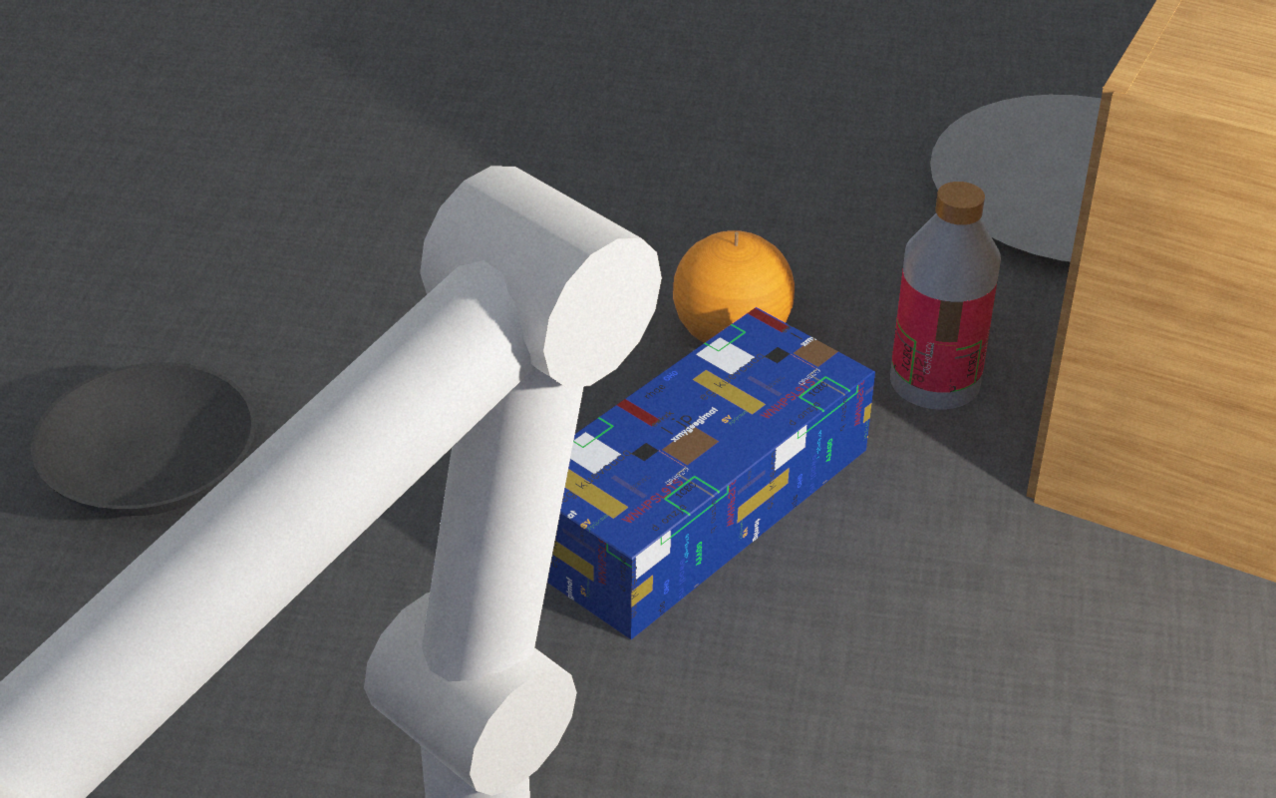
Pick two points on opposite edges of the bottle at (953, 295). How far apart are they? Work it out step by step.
Physical size ≈ 6.1 cm
Opposite edges: (900, 289), (993, 301)
Size in the image = √((993 - 900)² + (301 - 289)²) = 94 px
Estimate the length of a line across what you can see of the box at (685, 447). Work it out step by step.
Physical size ≈ 11.8 cm
Opposite edges: (639, 389), (758, 536)
Size in the image = √((758 - 639)² + (536 - 389)²) = 189 px
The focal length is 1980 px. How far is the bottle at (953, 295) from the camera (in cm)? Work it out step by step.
Distance = focal length × physical size / size in the image = 1980 × 6.1 / 94 = 128.5 cm
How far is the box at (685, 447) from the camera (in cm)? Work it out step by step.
Distance = focal length × physical size / size in the image = 1980 × 11.8 / 189 = 123.6 cm
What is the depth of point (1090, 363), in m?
1.186
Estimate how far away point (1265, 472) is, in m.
1.174
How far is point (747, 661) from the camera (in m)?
1.165
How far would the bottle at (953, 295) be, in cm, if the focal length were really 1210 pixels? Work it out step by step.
Distance = focal length × physical size / size in the image = 1210 × 6.1 / 94 = 78.5 cm
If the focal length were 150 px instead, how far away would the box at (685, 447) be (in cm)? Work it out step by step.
Distance = focal length × physical size / size in the image = 150 × 11.8 / 189 = 9.4 cm
